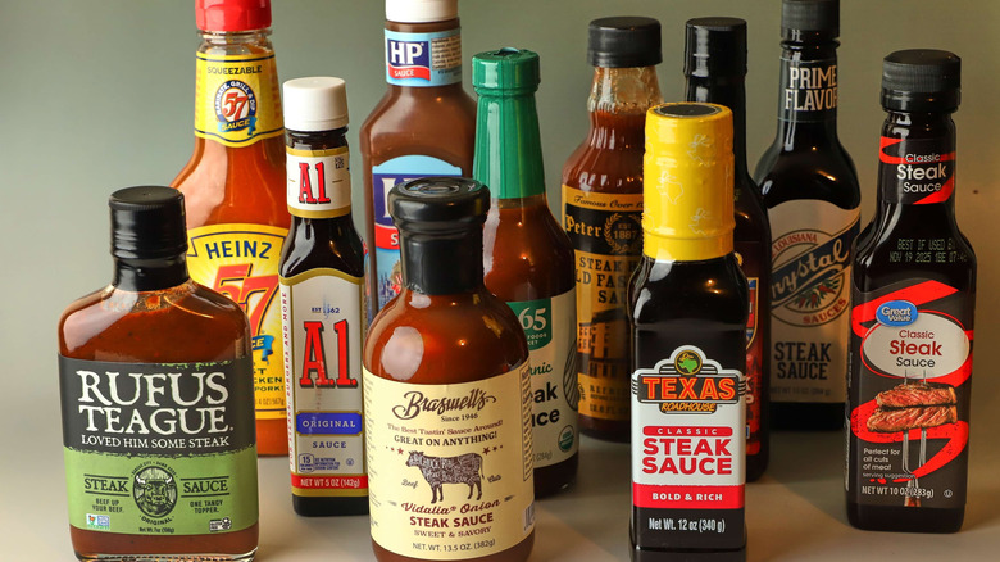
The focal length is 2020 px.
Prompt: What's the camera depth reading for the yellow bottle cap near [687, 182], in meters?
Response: 0.848

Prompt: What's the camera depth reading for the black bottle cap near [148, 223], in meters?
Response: 0.869

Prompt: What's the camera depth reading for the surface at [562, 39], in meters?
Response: 1.126

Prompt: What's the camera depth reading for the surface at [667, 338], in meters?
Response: 0.869

